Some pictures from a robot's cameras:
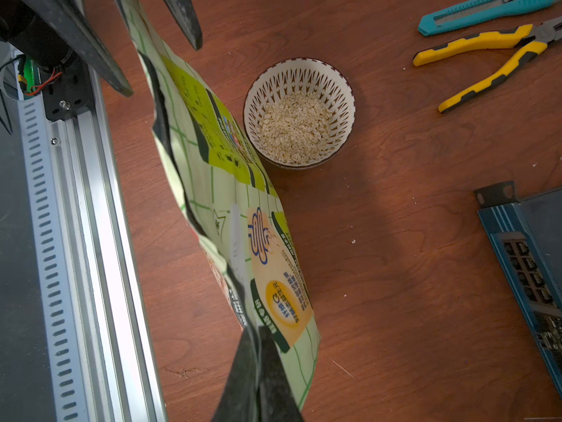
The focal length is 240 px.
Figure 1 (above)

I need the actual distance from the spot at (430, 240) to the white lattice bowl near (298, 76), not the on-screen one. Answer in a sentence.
The estimated distance from the white lattice bowl near (298, 76) to the spot at (430, 240) is 8.9 inches.

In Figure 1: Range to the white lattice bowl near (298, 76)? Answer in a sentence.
From where the picture was taken, the white lattice bowl near (298, 76) is about 10.6 inches away.

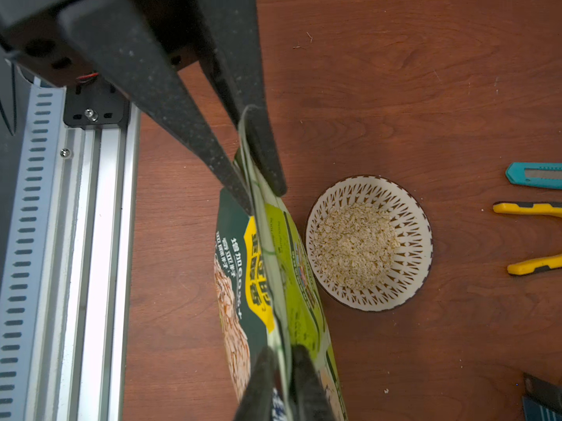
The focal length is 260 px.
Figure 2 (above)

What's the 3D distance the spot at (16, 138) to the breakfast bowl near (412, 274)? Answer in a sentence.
Measured point to point, the spot at (16, 138) and the breakfast bowl near (412, 274) are 17.9 inches apart.

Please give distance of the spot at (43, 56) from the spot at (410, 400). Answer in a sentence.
The spot at (43, 56) and the spot at (410, 400) sit about 13.6 inches from each other.

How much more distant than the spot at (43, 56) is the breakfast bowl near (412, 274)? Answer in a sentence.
The distance from the camera to the breakfast bowl near (412, 274) minus the distance to the spot at (43, 56) comes out to 6.3 inches.

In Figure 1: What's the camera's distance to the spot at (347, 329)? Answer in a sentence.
The distance between the lens and the spot at (347, 329) is 10.5 inches.

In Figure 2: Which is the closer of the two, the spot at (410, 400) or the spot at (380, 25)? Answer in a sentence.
When the spot at (410, 400) and the spot at (380, 25) are compared by distance to the camera, the closer is the spot at (410, 400).

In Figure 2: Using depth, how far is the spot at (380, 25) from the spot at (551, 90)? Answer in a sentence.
Measured point to point, the spot at (380, 25) and the spot at (551, 90) are 9.0 inches apart.

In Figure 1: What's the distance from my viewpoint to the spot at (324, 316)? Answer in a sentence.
Relative to the camera, the spot at (324, 316) sits at a depth of 10.6 inches.

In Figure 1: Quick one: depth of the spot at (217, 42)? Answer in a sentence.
The camera depth at the spot at (217, 42) is 12.7 inches.

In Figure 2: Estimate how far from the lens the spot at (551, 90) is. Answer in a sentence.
The estimated depth of the spot at (551, 90) from the camera is 13.0 inches.

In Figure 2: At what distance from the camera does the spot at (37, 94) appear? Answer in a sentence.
The spot at (37, 94) has a depth from the camera of 12.7 inches.

